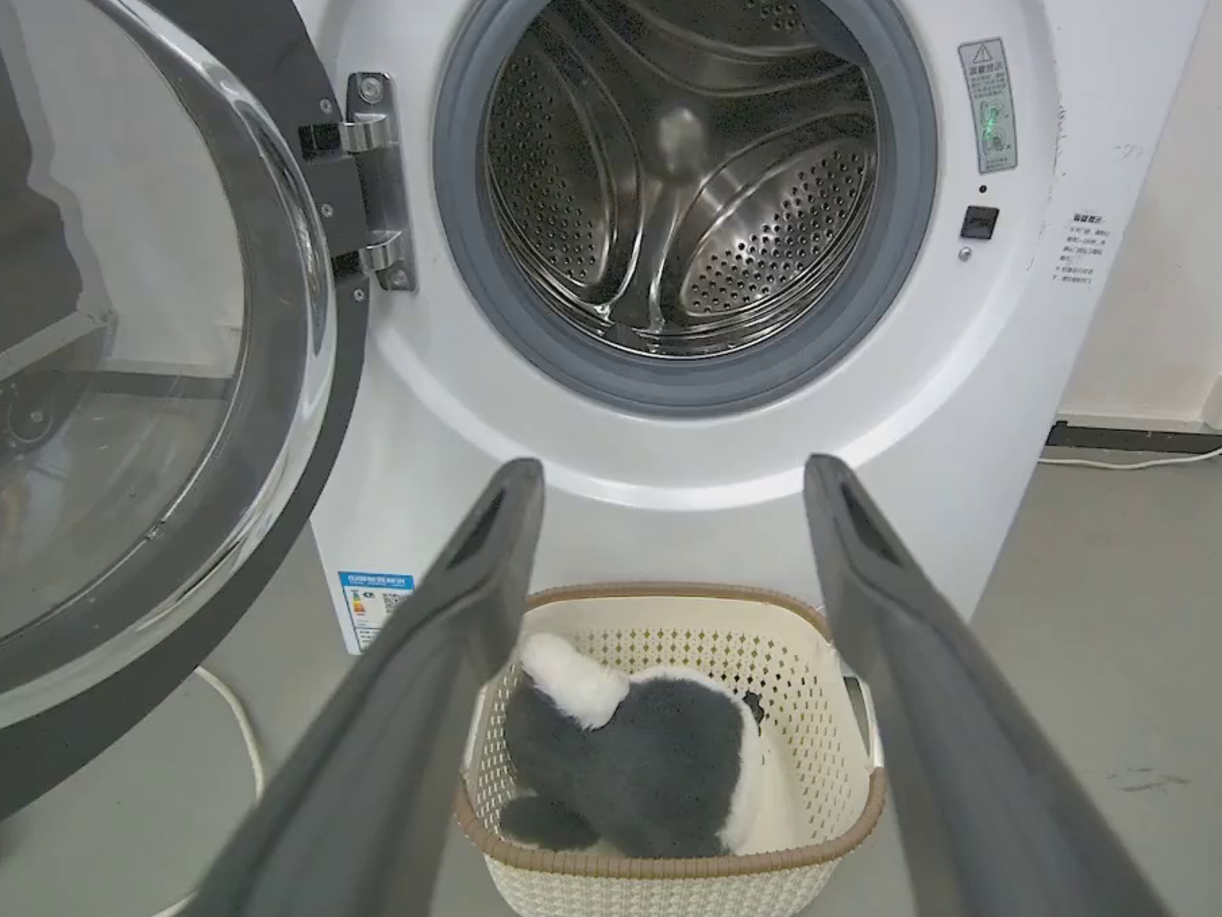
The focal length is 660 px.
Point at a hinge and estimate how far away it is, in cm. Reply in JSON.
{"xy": [374, 126], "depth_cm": 41.0}
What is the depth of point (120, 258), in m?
0.28
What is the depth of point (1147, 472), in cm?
110.2
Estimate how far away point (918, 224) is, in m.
0.45
